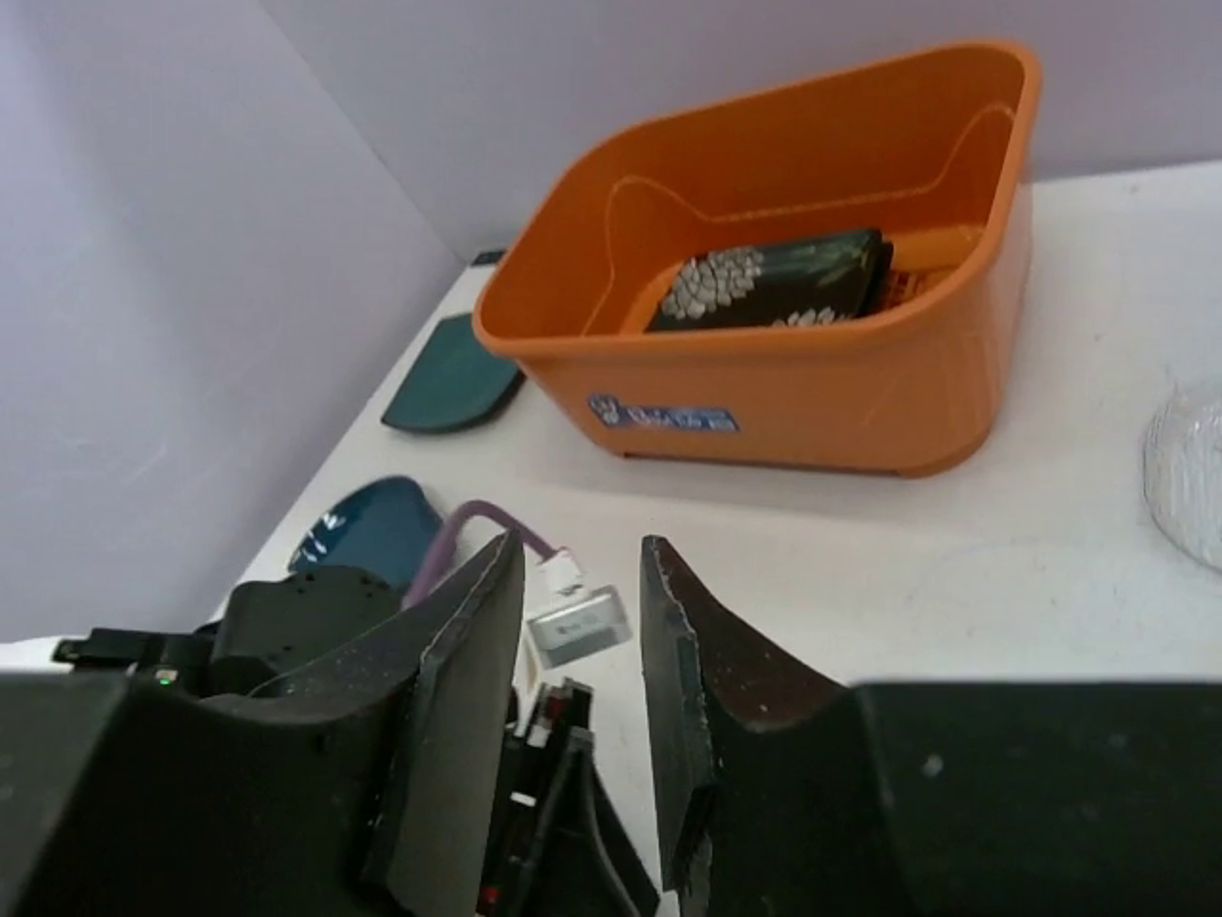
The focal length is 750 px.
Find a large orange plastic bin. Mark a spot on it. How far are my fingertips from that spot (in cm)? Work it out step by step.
Where the fingertips would meet: pixel (579, 553), depth ≈ 14.9 cm
Large orange plastic bin: pixel (905, 148), depth ≈ 56.7 cm
Forward = object depth - fingertip depth = 56.7 - 14.9 = 41.8 cm
Right of the fingertips ≈ 23.1 cm
Down from the fingertips ≈ -26.3 cm
Straight-line distance = sqrt(forward^2 + right^2 + down^2) = sqrt(41.8^2 + 23.1^2 + (-26.3)^2) = 54.5 cm
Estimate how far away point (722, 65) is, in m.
0.66
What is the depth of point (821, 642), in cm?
46.9
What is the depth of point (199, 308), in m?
0.81
